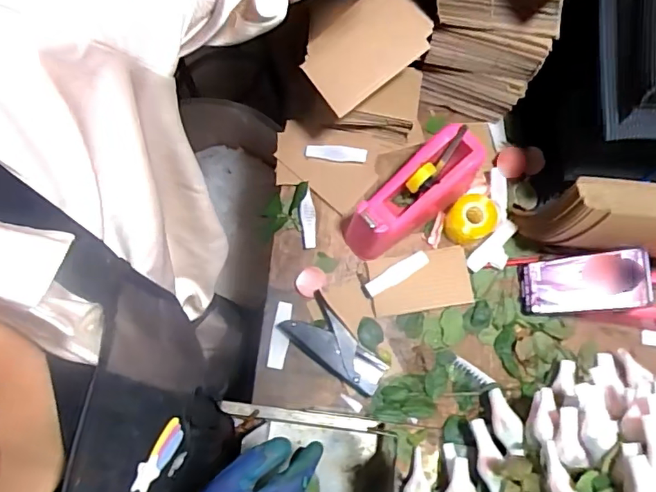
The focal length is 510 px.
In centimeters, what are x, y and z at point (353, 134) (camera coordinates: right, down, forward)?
(3.7, -16.5, 75.0)

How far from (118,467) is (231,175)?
3.823 feet

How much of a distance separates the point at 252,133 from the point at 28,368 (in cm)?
113.4

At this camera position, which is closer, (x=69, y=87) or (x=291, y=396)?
(x=69, y=87)

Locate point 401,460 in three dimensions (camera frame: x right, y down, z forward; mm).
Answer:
(92, 268, 631)

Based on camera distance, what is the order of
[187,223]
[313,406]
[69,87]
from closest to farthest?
1. [69,87]
2. [187,223]
3. [313,406]

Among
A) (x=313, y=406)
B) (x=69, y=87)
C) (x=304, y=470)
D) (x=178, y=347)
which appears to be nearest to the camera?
(x=69, y=87)

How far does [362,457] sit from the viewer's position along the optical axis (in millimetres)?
637

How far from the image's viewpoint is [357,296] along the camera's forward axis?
0.708 metres

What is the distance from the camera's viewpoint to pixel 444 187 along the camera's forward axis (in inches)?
26.20

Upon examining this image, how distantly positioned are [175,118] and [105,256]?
0.359ft

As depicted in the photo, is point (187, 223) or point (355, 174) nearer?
point (187, 223)

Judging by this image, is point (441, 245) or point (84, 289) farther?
point (441, 245)

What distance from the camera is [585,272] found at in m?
0.641

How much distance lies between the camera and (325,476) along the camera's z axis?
638 millimetres

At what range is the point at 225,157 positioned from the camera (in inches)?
55.01

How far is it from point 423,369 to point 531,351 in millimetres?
149

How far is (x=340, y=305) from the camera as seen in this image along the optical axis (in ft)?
2.309

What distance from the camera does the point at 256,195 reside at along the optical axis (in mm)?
1400

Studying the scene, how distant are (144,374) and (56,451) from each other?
6.2cm

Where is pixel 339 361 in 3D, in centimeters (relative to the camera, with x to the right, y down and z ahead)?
(1.5, 15.3, 66.6)

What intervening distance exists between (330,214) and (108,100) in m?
0.481

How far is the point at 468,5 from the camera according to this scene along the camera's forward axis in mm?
570
